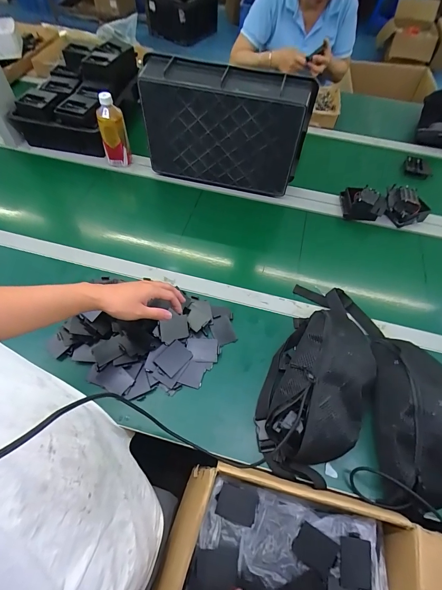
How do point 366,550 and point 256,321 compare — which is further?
point 256,321

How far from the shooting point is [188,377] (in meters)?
0.581

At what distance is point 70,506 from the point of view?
311mm

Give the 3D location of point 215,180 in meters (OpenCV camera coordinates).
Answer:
(-0.014, -0.317, 0.853)

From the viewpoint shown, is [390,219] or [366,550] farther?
[390,219]

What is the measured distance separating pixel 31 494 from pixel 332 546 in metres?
0.439

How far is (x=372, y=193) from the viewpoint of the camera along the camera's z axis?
2.670 ft

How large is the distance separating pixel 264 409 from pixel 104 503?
0.283 metres

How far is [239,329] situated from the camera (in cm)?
64.2

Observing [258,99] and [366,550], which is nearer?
[366,550]

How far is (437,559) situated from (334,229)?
0.738m

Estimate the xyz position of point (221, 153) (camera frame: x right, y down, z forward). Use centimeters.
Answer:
(0.2, -36.2, 78.5)

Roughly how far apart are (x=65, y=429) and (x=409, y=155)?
1.214m

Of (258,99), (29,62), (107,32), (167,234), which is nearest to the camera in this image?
(258,99)

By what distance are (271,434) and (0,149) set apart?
1.192 m

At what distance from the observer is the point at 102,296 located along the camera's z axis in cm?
46.9

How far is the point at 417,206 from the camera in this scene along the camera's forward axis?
81.6 centimetres

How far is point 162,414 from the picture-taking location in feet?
1.795

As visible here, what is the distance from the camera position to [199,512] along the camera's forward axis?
451 millimetres

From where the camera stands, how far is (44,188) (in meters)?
1.078

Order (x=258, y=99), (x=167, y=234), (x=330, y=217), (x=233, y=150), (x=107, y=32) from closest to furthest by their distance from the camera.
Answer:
(x=258, y=99) → (x=233, y=150) → (x=330, y=217) → (x=167, y=234) → (x=107, y=32)

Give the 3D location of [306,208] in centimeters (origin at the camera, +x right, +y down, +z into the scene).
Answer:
(24.5, -24.9, 88.3)

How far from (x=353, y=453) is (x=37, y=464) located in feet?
1.586
